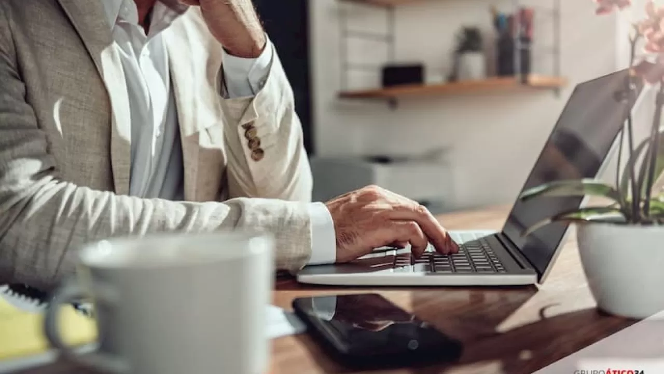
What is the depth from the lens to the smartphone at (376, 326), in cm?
40.1
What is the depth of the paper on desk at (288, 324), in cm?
44.6
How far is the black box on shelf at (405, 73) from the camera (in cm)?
224.6
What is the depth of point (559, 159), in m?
0.644
